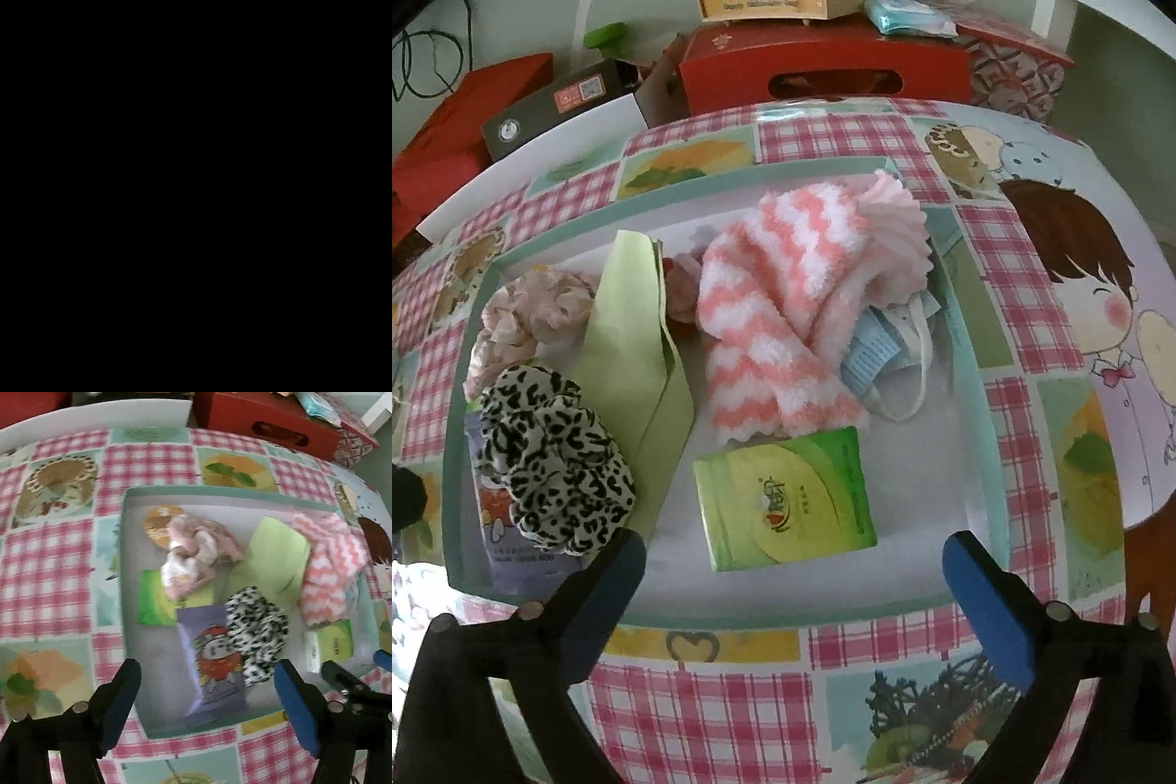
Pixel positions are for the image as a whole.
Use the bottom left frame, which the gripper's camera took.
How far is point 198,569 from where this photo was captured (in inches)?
6.74

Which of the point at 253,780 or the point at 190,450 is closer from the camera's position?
the point at 253,780

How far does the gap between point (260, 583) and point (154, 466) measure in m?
0.20

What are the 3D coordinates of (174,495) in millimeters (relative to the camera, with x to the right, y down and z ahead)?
(-23, -99, 226)

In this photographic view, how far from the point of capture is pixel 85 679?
17.3 centimetres

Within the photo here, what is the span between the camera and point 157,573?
0.19 m

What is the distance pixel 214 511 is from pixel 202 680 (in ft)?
0.59

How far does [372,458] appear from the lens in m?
0.63

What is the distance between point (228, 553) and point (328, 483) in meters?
0.30

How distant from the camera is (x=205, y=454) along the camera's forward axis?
0.28 m

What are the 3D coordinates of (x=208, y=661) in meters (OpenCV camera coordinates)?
(0.010, 0.056, 0.164)

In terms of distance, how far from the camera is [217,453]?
0.28 meters

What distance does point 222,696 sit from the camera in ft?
0.56

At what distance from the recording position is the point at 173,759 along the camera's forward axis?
0.16 meters

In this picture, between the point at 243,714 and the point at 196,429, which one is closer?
the point at 243,714

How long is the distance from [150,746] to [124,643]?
103mm

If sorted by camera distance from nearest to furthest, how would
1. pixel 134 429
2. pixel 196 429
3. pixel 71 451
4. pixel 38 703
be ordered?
1. pixel 38 703
2. pixel 71 451
3. pixel 134 429
4. pixel 196 429
